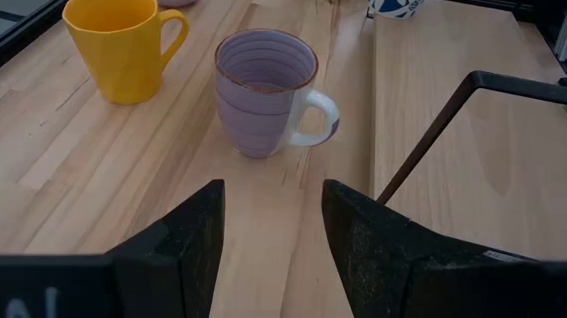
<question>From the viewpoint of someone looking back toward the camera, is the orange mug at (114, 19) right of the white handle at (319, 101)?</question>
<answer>Yes.</answer>
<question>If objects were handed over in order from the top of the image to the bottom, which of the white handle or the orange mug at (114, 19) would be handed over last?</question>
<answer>The white handle.</answer>
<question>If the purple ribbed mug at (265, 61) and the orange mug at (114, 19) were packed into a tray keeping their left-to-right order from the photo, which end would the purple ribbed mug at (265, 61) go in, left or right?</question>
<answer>Right.</answer>
